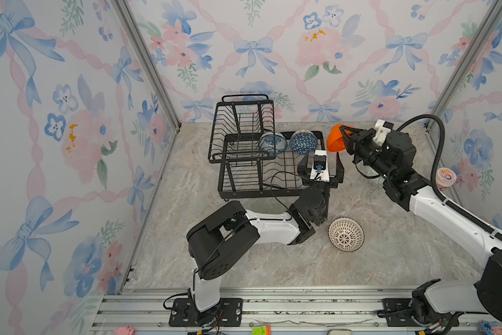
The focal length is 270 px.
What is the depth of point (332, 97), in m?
1.15
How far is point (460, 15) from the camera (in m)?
0.88
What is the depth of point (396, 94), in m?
1.14
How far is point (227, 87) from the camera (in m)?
1.12
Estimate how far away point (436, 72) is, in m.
1.05
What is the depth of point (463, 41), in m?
0.95
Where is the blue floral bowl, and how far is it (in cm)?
(272, 143), 111.5 cm
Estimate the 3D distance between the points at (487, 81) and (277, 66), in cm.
74.5
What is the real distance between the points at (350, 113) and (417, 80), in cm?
30.2
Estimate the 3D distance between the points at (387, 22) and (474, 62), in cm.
36.8
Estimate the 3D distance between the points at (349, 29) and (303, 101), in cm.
34.6
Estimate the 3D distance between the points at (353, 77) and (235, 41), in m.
0.48
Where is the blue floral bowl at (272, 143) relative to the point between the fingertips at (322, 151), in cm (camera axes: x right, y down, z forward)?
-17.1, -3.5, 32.4
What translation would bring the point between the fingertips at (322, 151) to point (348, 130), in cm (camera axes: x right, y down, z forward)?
7.0, -6.1, -3.2
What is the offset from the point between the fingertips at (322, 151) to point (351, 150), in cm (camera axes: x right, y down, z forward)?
6.8, -0.4, -7.6
